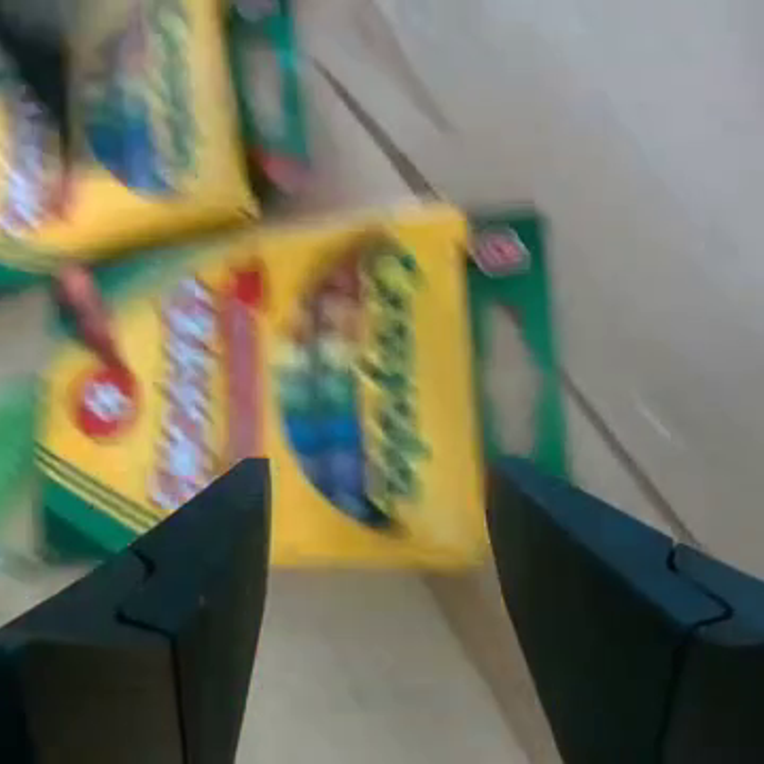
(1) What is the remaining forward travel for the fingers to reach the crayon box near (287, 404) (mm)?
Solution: Roughly 35 mm.
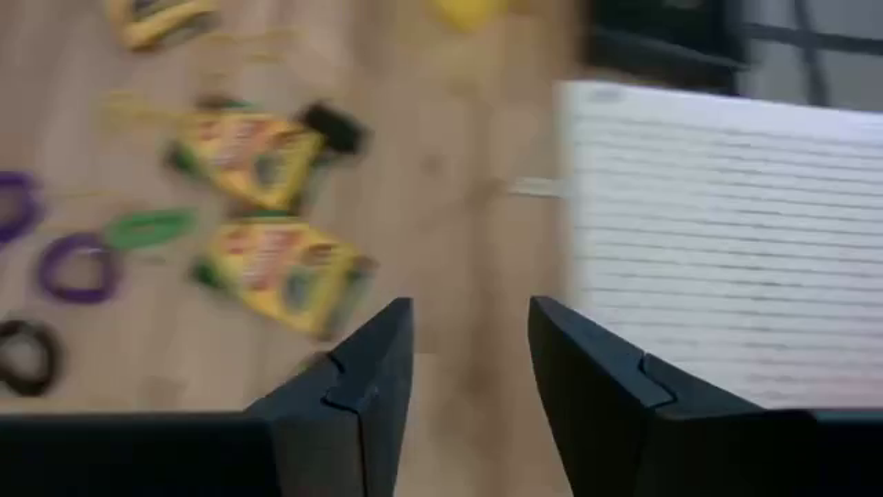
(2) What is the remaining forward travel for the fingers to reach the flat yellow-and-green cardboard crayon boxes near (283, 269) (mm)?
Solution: Roughly 212 mm.
